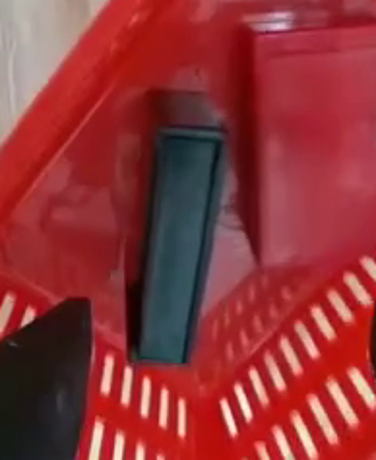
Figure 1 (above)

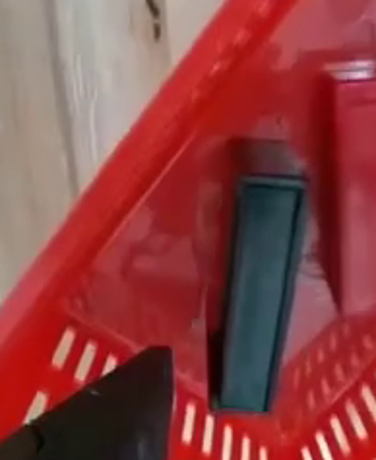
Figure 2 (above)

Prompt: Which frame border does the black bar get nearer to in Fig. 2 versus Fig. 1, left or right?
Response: Right.

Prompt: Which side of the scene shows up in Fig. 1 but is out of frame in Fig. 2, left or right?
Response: Right.

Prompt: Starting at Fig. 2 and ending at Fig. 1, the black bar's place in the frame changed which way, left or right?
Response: Left.

